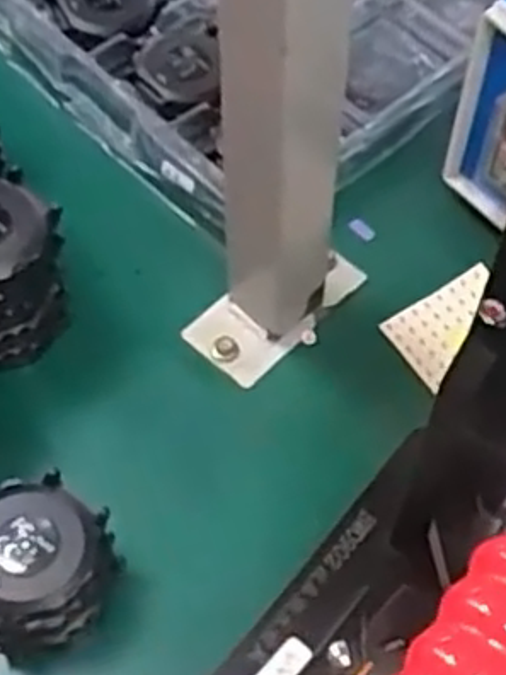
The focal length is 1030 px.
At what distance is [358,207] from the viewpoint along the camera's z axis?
1.594 ft

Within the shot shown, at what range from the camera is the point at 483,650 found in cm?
17.1

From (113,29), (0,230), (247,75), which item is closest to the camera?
(247,75)

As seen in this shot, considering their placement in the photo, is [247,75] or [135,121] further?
[135,121]

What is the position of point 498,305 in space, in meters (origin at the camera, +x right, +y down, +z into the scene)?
(0.061, -0.008, 0.254)

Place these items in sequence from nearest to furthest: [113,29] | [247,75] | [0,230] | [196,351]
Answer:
[247,75]
[0,230]
[196,351]
[113,29]

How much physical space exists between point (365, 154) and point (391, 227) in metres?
0.04

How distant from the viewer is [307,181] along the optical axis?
394 mm

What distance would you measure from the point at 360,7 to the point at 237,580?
29.2cm

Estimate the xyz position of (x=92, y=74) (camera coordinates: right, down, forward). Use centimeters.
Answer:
(-7.5, -12.3, 50.1)

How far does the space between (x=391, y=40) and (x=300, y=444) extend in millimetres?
237

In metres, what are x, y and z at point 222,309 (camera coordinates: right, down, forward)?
(-0.013, -0.012, 0.451)

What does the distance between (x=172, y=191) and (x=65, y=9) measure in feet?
0.39

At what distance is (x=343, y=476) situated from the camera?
422 mm

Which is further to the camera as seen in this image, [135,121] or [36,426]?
[135,121]

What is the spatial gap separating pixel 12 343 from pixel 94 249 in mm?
67

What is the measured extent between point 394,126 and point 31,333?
194 mm

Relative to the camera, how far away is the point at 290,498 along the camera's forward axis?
0.42 m

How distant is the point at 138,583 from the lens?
1.293 ft

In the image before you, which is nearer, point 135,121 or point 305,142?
point 305,142

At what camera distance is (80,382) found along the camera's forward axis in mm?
441

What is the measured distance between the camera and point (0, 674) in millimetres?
374

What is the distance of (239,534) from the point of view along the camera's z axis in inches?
16.17
